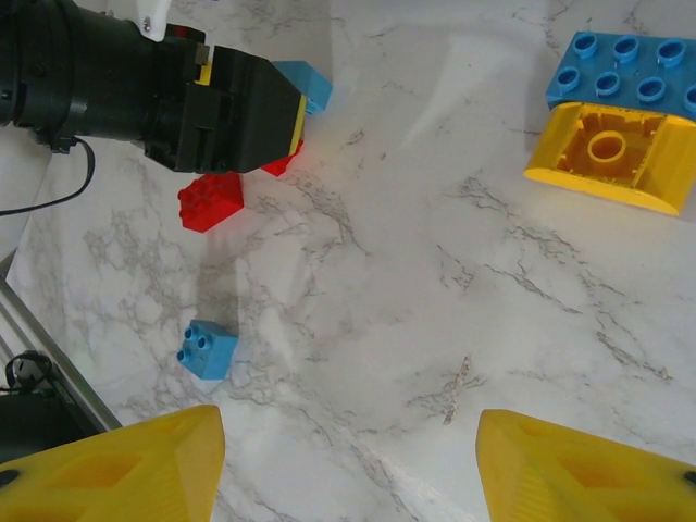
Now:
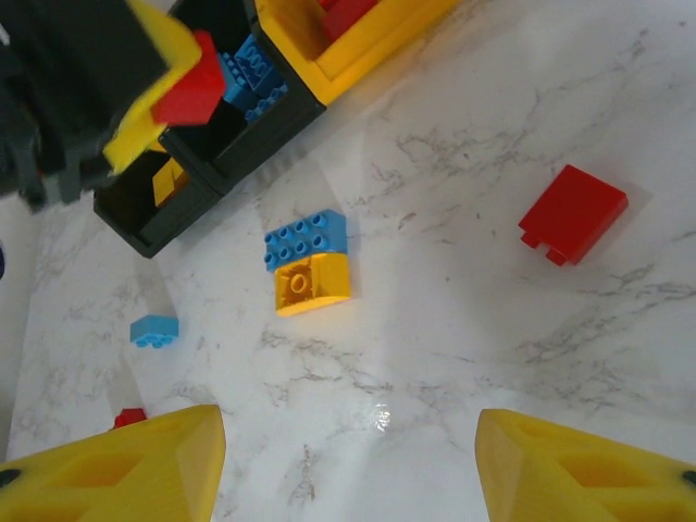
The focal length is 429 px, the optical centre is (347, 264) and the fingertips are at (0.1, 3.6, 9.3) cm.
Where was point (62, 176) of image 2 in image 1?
out of view
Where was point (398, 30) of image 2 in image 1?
out of view
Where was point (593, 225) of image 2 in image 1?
out of view
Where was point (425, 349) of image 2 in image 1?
out of view
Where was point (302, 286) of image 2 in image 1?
[614, 156]
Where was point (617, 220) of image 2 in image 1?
out of view
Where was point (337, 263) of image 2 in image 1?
out of view
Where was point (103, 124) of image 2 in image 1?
out of view
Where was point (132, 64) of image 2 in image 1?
out of view
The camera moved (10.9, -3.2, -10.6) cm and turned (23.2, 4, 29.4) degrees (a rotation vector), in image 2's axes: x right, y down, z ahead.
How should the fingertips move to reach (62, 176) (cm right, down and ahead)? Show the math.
Match in image 1: out of view, so can't triangulate
Depth by eye ≈ 18.3 cm
Right of the camera = (x − centre x) × depth ÷ focal length = (62 − 347) × 18.3 ÷ 429 = -12.2 cm
Down from the camera = (y − centre y) × depth ÷ focal length = (176 − 264) × 18.3 ÷ 429 = -3.8 cm
Offset = (right, down, depth) − fingertips = (-12.2, -3.8, 18.3) − (0.1, 3.6, 9.3) = (-12.3, -7.4, 9.0) cm
Is that point where the fingertips would close? no
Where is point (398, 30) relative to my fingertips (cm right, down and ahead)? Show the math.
Match in image 1: out of view, so can't triangulate
Depth by eye ≈ 27.9 cm
Right of the camera = (x − centre x) × depth ÷ focal length = (398 − 347) × 27.9 ÷ 429 = 3.3 cm
Down from the camera = (y − centre y) × depth ÷ focal length = (30 − 264) × 27.9 ÷ 429 = -15.2 cm
Offset = (right, down, depth) − fingertips = (3.3, -15.2, 27.9) − (0.1, 3.6, 9.3) = (3.2, -18.8, 18.6) cm
Is that point where the fingertips would close? no
